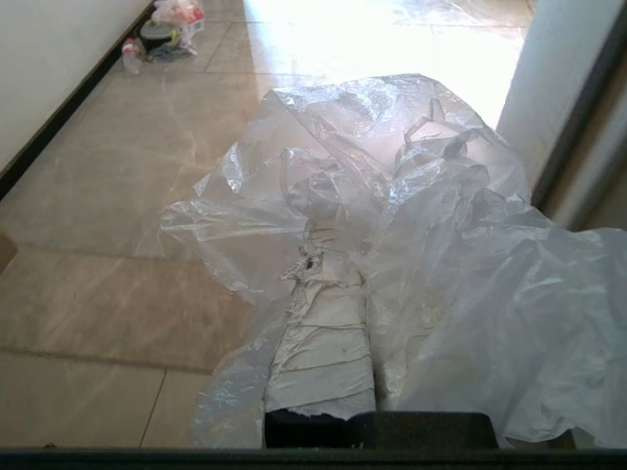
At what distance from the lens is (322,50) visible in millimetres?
1590

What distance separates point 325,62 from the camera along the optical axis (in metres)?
1.530

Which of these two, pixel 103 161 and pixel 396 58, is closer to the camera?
pixel 103 161

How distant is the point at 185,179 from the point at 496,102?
0.980 m

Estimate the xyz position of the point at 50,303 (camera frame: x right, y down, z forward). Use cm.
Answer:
(-56.6, 14.9, 91.3)

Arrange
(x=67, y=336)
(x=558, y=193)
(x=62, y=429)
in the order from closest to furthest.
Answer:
1. (x=558, y=193)
2. (x=62, y=429)
3. (x=67, y=336)

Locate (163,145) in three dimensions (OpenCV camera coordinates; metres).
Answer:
(-0.442, -0.262, 1.254)

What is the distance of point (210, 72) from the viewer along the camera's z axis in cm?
151.7

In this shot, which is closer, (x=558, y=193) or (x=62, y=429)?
(x=558, y=193)

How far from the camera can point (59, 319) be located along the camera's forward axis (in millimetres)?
887

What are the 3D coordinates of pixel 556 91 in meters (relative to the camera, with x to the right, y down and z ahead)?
(0.237, -0.140, 0.409)

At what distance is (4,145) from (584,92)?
1.338 m

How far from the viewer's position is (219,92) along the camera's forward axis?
56.30 inches

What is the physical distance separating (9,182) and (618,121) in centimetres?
135.9

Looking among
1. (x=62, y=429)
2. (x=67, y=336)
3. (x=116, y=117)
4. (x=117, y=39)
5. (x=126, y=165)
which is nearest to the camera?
(x=62, y=429)

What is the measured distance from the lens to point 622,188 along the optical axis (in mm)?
349

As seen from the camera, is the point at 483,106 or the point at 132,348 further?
the point at 483,106

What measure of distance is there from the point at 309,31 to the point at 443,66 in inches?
22.11

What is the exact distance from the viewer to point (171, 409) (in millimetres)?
755

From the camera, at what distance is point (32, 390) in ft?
2.593

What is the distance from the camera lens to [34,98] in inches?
48.84

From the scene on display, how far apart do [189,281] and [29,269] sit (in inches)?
15.22

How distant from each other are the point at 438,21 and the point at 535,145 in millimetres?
1504
